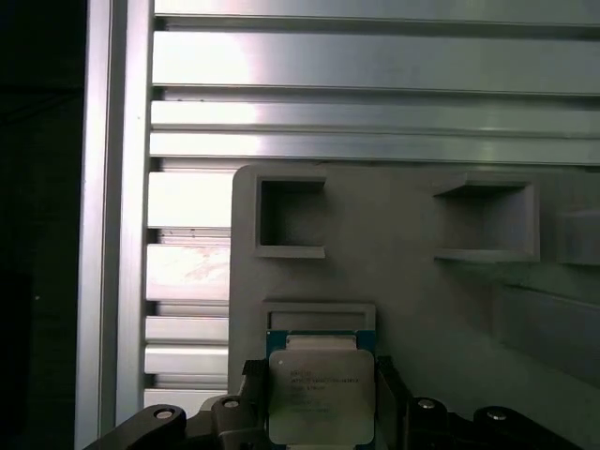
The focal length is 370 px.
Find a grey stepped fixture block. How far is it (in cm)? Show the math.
Position in the image: (488, 211)
Endpoints: (437, 218), (538, 216)
Apparent span = sqrt((538 - 437)^2 + (218 - 216)^2) = 101 px
True span: about 4.9 cm
Distance from the camera = focal length * true span / apparent span = 370 * 4.9 / 101 = 18.0 cm
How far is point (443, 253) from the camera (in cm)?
18.6
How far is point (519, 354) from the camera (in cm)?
19.8
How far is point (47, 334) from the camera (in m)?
1.040
